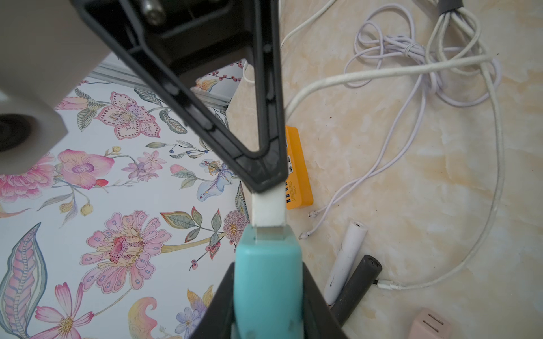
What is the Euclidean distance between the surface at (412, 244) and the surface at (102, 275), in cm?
51.3
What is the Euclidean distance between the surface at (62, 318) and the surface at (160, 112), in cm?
51.1
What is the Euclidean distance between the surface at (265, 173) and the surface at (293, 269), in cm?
3.4
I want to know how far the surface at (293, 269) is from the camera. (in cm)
6.8
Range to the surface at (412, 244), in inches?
9.1
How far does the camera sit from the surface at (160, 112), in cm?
62.9
